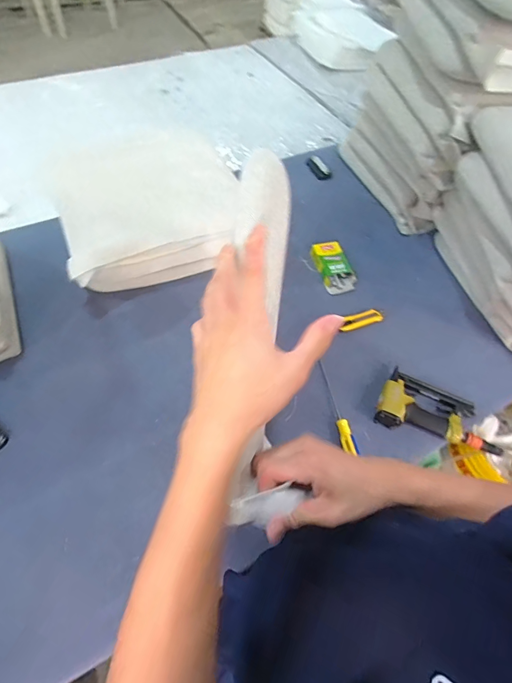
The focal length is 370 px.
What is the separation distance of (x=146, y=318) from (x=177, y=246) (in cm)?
19.3

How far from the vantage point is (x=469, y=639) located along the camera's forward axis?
7.27 inches

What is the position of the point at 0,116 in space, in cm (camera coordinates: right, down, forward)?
(-103.9, -91.2, 138.6)

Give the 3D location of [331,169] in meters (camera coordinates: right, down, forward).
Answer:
(0.252, -0.582, 1.228)

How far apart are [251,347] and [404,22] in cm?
114.2

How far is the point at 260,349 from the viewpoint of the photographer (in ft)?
0.99

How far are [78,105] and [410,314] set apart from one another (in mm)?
1585

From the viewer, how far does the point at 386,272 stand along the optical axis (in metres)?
1.02

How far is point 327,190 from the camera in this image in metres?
1.18

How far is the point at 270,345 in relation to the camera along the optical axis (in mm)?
307

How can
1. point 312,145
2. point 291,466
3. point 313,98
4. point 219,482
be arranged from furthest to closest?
point 313,98 > point 312,145 > point 291,466 > point 219,482

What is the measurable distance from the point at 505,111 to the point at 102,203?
3.180 ft

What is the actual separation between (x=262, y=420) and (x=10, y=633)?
635mm

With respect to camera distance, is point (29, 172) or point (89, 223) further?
point (29, 172)

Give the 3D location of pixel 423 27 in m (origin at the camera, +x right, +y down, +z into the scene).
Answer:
(0.415, -0.778, 0.883)

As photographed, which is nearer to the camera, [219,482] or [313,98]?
[219,482]

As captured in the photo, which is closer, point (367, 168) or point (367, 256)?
point (367, 256)

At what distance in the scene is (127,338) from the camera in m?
0.87

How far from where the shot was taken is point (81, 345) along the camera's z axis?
2.778ft

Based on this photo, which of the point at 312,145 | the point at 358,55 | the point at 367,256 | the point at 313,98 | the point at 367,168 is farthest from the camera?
the point at 358,55

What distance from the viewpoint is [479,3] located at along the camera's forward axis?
2.462 ft

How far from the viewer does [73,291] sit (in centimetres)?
89.8

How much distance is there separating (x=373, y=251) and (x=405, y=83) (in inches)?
17.83
